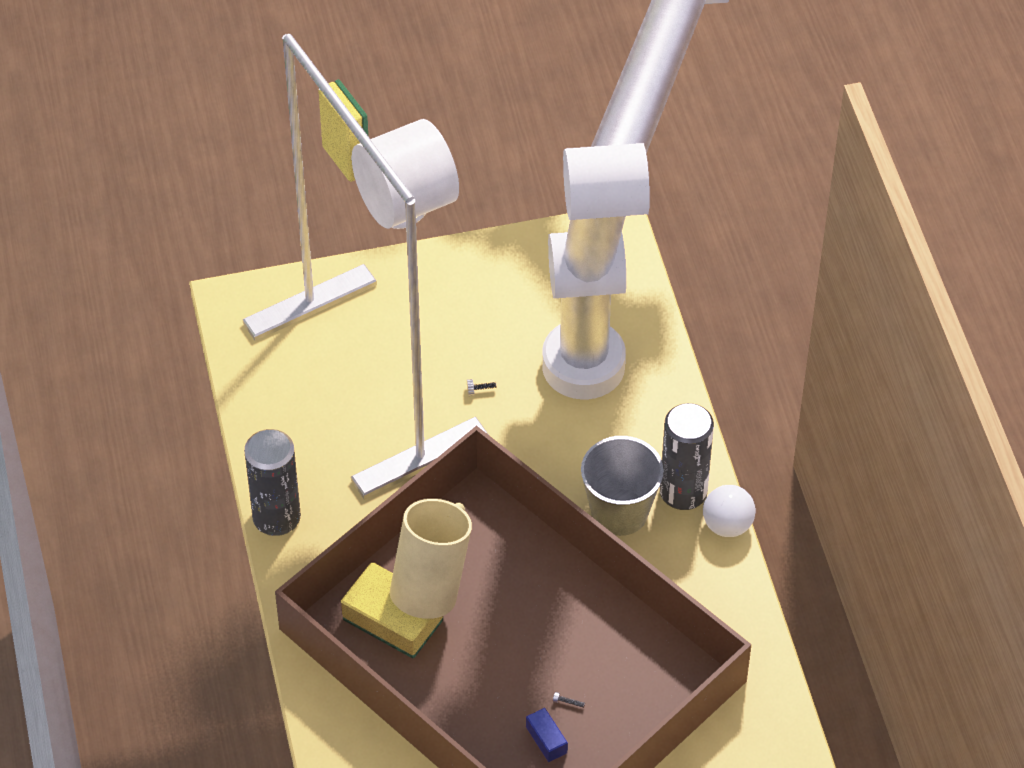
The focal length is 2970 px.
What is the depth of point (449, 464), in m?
3.233
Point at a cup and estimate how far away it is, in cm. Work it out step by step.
Pixel: (621, 482)
Edges: (601, 524), (634, 438)
Apparent size = √((634 − 601)² + (524 − 438)²) = 92 px
Actual size ≈ 10.0 cm
Distance = focal length × actual size ÷ apparent size = 2970 × 10.0 ÷ 92 = 322.8 cm
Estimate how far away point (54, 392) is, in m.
4.153
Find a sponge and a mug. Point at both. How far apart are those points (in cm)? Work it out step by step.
Sponge: pixel (384, 615), depth ≈ 313.1 cm
Mug: pixel (430, 558), depth ≈ 306.4 cm
Gap across the image ≈ 8.1 cm
Depth gap = 313.1 − 306.4 = 6.7 cm
Straight-line distance = √(gap across the image² + depth gap²) = √(8.1² + 6.7²) = 10.5 cm
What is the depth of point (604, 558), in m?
3.192
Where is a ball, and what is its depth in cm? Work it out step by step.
Pixel: (729, 511)
Edges: (703, 511), (754, 511)
Apparent size = 754 − 703 = 51 px
Actual size ≈ 5.5 cm
Distance = focal length × actual size ÷ apparent size = 2970 × 5.5 ÷ 51 = 320.3 cm
